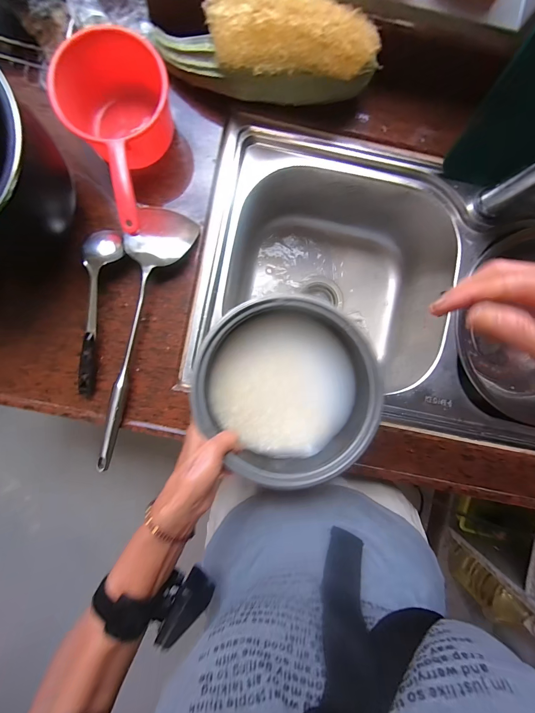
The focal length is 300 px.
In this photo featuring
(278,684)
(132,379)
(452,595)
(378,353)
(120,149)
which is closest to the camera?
(278,684)

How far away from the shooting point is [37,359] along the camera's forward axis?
0.45 metres

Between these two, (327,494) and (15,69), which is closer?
(327,494)

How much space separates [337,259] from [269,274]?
0.16 m

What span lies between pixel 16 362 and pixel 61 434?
5.123 ft

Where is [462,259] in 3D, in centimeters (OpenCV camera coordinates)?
(31.7, -15.8, 49.0)

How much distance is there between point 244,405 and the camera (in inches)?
15.34

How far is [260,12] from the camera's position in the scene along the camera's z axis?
0.34 meters

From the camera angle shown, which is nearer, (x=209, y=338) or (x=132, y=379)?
(x=209, y=338)

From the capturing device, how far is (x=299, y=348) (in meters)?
0.39

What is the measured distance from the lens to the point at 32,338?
0.45 meters

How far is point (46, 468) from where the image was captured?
1654 mm

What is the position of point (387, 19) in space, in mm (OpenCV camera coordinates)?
(155, -435, 390)

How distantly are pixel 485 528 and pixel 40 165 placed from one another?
1.57m

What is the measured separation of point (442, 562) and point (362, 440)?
132.5 cm

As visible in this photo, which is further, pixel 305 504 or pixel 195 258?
pixel 195 258

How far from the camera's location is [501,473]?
0.45m

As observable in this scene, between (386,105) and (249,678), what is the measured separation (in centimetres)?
66.5

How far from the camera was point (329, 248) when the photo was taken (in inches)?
26.35

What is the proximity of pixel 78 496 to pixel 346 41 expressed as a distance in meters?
2.31

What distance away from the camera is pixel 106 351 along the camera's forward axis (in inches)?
17.51

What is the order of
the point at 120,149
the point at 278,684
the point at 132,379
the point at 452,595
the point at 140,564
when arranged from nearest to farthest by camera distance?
the point at 278,684 → the point at 140,564 → the point at 120,149 → the point at 132,379 → the point at 452,595

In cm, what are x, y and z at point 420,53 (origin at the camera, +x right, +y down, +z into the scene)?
(20.4, -40.4, 40.3)
